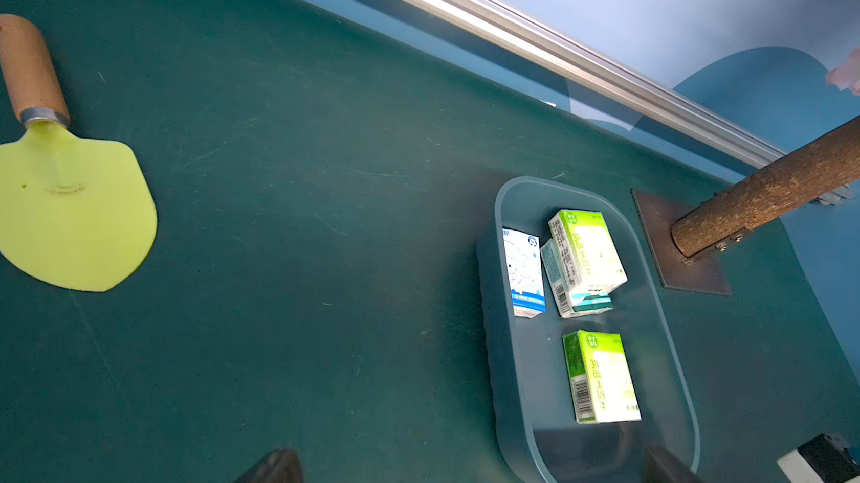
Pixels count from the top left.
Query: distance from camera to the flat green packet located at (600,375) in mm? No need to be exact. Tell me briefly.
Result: Depth: 288 millimeters.
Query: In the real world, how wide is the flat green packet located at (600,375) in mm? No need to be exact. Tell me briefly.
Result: I'd say 55 millimeters.
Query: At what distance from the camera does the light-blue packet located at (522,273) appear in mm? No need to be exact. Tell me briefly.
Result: Maybe 300 millimeters.
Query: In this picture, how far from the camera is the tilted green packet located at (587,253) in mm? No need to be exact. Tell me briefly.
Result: I'd say 305 millimeters.
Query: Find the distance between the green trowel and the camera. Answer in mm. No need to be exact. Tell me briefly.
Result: Roughly 202 millimeters.
